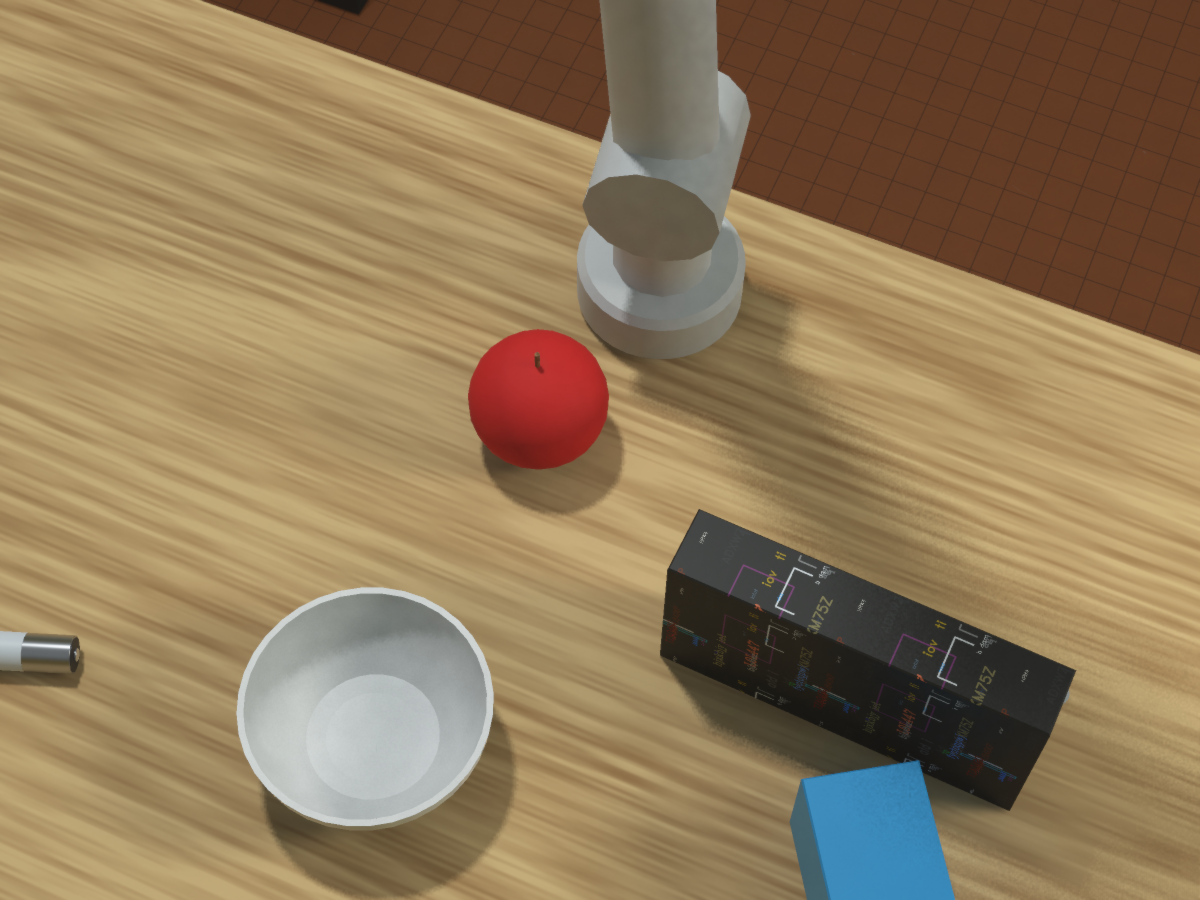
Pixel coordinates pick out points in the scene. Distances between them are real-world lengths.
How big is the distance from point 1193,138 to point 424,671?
157.8cm

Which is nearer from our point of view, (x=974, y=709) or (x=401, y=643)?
(x=974, y=709)

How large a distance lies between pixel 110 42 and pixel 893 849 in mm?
635

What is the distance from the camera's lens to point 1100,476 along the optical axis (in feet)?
3.418

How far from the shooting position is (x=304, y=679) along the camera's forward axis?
0.970m

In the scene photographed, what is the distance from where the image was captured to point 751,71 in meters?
2.335

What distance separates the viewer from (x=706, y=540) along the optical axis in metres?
0.916

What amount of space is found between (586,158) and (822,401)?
0.196m

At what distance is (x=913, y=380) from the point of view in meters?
1.068

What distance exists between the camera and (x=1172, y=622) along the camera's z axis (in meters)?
1.003

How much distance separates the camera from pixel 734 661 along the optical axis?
3.140ft

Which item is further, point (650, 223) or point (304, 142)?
point (304, 142)

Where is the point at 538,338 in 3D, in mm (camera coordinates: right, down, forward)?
(-30, -54, 1007)

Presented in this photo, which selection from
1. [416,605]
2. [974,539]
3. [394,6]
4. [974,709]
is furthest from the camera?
[394,6]

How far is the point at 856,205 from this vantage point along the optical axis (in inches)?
88.44

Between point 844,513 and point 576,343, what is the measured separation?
0.517ft

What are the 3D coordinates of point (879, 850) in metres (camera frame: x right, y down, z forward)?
(0.119, 0.171, 0.886)
